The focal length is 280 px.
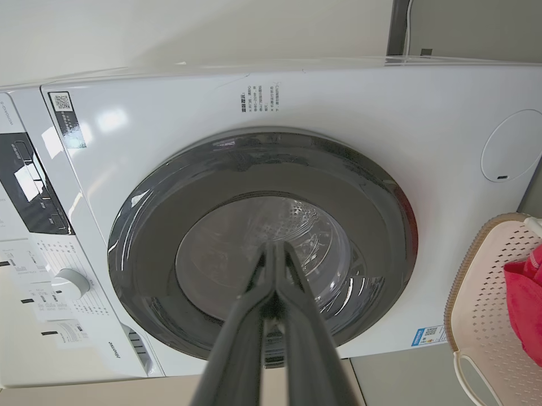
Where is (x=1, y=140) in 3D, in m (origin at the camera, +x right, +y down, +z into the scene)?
(-0.328, -0.076, 0.323)

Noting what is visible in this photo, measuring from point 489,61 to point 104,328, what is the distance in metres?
0.71

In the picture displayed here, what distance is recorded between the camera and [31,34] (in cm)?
59.0

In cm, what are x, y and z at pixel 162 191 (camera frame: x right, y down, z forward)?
(-12.4, -1.3, 31.7)

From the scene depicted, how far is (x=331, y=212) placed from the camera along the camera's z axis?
36.4 cm

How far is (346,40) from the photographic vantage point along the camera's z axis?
63.0 centimetres

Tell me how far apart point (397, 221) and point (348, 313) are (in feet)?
0.71

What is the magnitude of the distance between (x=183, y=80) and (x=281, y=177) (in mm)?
152

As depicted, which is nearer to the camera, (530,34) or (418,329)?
(530,34)

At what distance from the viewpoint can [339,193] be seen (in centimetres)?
33.6

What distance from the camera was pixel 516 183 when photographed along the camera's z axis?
0.38 meters

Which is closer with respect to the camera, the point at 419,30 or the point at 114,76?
the point at 114,76

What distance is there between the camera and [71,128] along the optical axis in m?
0.31

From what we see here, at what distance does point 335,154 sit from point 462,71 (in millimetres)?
175

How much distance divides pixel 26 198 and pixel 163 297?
233 mm

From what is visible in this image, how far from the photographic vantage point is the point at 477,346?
43.3 centimetres

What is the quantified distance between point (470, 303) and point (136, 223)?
0.50m

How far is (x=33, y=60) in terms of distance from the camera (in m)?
0.62

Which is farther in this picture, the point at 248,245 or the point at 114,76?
the point at 248,245

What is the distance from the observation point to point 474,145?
346 mm

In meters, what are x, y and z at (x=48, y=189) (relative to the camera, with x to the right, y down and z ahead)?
(-0.290, -0.018, 0.353)
